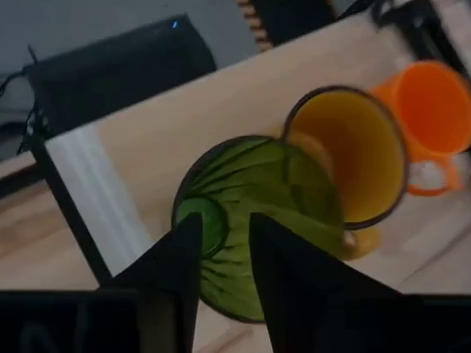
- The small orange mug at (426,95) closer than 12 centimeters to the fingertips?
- nope
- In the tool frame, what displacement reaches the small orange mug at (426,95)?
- right by 20.1 centimeters, then up by 2.3 centimeters, then forward by 21.7 centimeters
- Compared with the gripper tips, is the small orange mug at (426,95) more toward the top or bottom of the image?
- top
